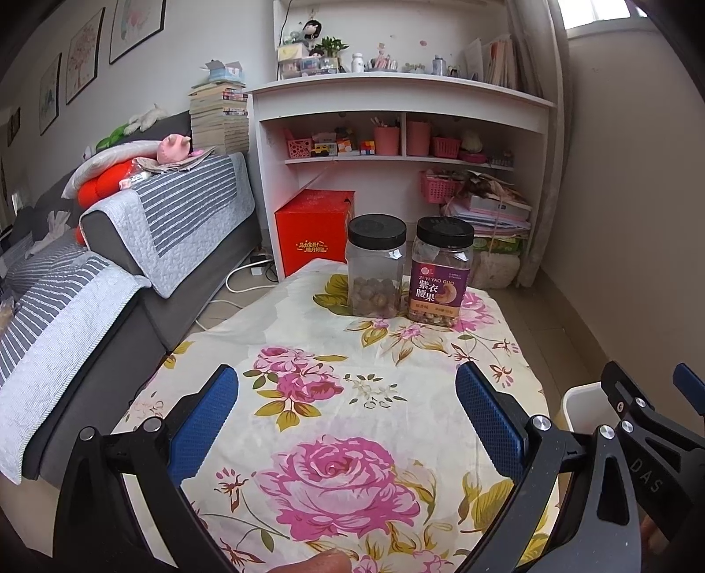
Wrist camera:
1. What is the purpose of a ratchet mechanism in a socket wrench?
It allows the wrench to turn a fastener in one direction while swinging back freely in the other.
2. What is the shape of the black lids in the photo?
The black lids are round.
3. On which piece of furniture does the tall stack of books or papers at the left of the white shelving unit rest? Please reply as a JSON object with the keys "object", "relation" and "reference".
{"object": "stack of books or papers", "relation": "on", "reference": "sofa"}
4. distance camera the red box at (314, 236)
The camera is 0.990 m from the red box at (314, 236).
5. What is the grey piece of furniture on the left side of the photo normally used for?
Sitting and relaxing
